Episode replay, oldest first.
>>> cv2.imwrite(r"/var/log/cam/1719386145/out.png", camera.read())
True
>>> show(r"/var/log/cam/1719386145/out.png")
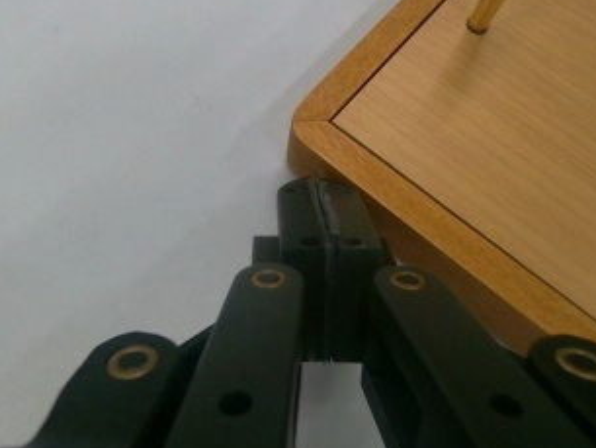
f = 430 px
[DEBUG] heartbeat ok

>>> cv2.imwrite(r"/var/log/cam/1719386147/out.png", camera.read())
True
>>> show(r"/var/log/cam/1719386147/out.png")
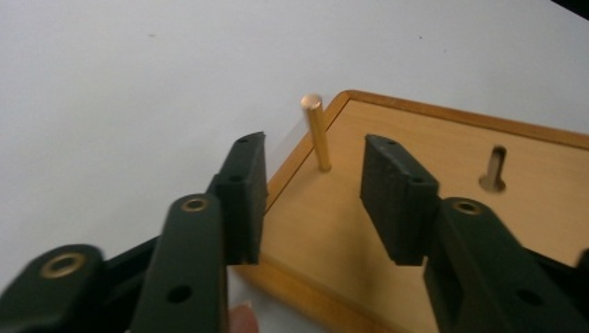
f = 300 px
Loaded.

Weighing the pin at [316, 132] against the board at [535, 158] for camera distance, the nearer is the pin.
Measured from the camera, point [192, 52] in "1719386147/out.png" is 20cm away.
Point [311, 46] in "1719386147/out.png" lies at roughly 22cm from the camera.
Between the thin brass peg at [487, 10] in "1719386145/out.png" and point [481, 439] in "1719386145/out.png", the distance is 12cm.
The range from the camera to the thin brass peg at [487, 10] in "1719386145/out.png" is 13cm.
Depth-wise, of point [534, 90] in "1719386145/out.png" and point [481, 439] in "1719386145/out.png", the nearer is point [481, 439] in "1719386145/out.png".
